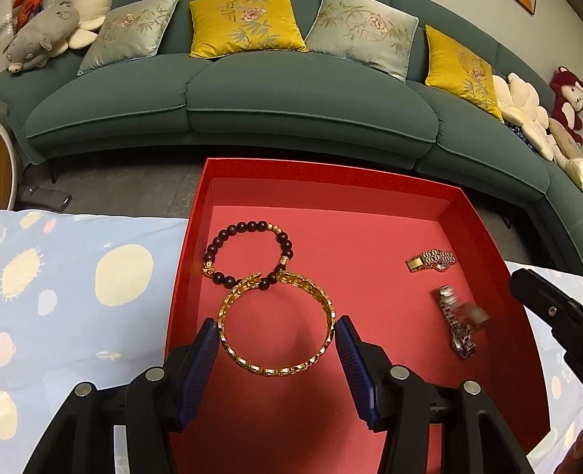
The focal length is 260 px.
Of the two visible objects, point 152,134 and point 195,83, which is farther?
point 152,134

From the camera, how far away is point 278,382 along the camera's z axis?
13.2cm

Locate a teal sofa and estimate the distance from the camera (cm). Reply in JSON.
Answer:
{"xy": [277, 96], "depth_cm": 56.9}

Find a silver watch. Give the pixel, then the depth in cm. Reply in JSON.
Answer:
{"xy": [461, 321], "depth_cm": 16.2}

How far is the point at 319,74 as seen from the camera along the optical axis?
61.7 cm

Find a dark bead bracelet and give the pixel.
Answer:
[250,250]

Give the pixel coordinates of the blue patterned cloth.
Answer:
[48, 296]

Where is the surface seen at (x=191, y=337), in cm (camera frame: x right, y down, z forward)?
(-5.6, 5.6, 12.9)

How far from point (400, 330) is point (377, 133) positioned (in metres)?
0.588

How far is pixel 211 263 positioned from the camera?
0.562ft

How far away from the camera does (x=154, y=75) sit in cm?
56.5

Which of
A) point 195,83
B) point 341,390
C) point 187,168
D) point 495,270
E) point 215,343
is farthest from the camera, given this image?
point 187,168

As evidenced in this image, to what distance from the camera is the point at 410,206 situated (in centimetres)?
23.2

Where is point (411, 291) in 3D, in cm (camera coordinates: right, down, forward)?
(9.6, 4.2, 18.8)

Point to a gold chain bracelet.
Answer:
[277, 325]

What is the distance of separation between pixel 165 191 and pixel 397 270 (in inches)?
31.30

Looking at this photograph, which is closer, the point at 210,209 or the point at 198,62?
the point at 210,209

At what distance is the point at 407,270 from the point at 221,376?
0.540 ft

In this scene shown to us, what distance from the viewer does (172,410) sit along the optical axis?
57 millimetres

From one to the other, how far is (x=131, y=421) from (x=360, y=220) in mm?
222

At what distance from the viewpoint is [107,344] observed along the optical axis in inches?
4.99

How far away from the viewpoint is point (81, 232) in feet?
0.589

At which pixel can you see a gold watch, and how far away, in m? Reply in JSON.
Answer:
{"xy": [432, 261], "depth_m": 0.199}
